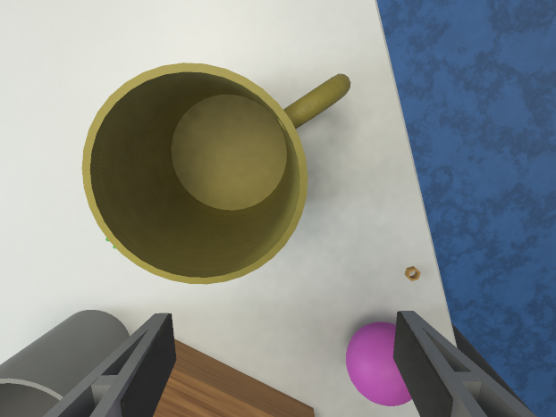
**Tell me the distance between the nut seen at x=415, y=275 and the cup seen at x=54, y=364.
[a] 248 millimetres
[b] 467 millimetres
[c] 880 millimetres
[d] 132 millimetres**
a

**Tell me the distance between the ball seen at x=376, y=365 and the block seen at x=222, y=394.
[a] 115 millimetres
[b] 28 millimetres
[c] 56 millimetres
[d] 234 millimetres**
a

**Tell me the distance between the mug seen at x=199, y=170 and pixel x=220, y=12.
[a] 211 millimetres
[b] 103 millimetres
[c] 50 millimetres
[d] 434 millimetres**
b

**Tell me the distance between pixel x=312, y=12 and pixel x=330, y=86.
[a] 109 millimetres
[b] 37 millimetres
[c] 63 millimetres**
a

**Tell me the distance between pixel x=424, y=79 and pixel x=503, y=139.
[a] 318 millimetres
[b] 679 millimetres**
a

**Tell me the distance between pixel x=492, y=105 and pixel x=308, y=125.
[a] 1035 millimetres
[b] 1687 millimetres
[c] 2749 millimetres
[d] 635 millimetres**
a

